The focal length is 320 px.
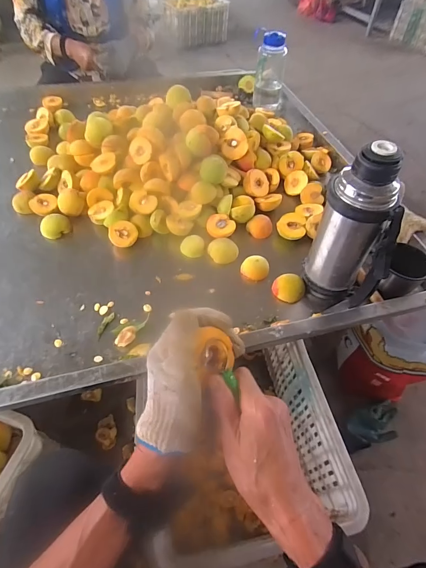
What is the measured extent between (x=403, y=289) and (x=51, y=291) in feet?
2.239

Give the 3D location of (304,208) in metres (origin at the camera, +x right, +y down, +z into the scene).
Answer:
(0.216, -0.178, 0.752)

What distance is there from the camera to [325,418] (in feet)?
1.997

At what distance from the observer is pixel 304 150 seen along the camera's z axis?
916 millimetres

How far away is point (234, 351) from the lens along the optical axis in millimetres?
335

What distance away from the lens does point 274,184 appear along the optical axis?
0.819m

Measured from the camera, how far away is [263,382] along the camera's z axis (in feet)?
2.907

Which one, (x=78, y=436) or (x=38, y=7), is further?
(x=38, y=7)

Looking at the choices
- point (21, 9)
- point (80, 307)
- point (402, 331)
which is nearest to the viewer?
point (80, 307)

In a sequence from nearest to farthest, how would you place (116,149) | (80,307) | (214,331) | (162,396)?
(162,396)
(214,331)
(80,307)
(116,149)

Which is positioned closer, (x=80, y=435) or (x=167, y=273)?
(x=167, y=273)

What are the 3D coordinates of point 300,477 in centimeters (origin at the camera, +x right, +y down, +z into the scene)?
(8.3, 18.2, 29.9)

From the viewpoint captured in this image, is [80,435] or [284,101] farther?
[284,101]

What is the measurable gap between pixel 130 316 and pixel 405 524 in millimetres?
786

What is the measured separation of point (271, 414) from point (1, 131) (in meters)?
1.137

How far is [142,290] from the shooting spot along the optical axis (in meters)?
0.622

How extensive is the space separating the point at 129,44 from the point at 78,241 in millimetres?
885

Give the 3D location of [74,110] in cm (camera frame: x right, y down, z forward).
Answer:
(-47.7, -59.8, 109.3)

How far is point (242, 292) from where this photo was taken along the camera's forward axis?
62.6 centimetres

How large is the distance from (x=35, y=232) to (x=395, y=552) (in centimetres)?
106.7

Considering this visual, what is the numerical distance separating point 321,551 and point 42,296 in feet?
1.871

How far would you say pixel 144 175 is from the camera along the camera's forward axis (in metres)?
0.736

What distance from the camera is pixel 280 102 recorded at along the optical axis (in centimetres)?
112.7
